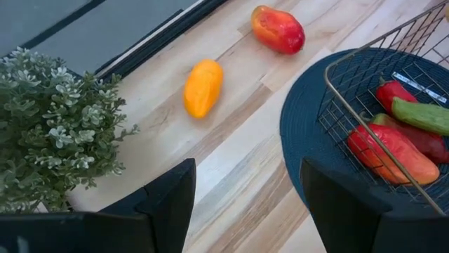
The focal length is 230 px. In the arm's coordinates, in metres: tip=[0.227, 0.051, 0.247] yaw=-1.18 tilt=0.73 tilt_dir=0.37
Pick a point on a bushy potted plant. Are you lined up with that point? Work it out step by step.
Bushy potted plant: pixel (61, 117)
Where the gripper would land, going straight down: (232, 203)
Error right in the picture ≈ -0.173 m
Error up in the picture ≈ 0.072 m
Picture right, in the arm's axes = (cos(yaw), sin(yaw)) = (cos(-1.18), sin(-1.18)) = (0.381, -0.925)
Picture up, in the arm's axes = (-sin(yaw), cos(yaw)) = (0.925, 0.381)
Move = error right × picture right + error up × picture up = -0.173 × (0.381, -0.925) + 0.072 × (0.925, 0.381) = (0.001, 0.187) m
Target = tip + move = (0.227, 0.051) + (0.001, 0.187) = (0.228, 0.238) m
Distance to move = √(0.001² + 0.187²) = 0.187 m
Lined up (within 0.02 m)? 0.187 ≥ 0.02, so no
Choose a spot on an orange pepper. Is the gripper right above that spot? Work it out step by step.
Orange pepper: pixel (205, 80)
Where the gripper would land, going straight down: (232, 203)
Error right in the picture ≈ -0.044 m
Error up in the picture ≈ 0.191 m
Picture right, in the arm's axes = (cos(yaw), sin(yaw)) = (cos(-1.18), sin(-1.18)) = (0.381, -0.925)
Picture up, in the arm's axes = (-sin(yaw), cos(yaw)) = (0.925, 0.381)
Move = error right × picture right + error up × picture up = -0.044 × (0.381, -0.925) + 0.191 × (0.925, 0.381) = (0.160, 0.113) m
Target = tip + move = (0.227, 0.051) + (0.160, 0.113) = (0.387, 0.164) m
Distance to move = √(0.160² + 0.113²) = 0.196 m
Lined up (within 0.02 m)? 0.196 ≥ 0.02, so no
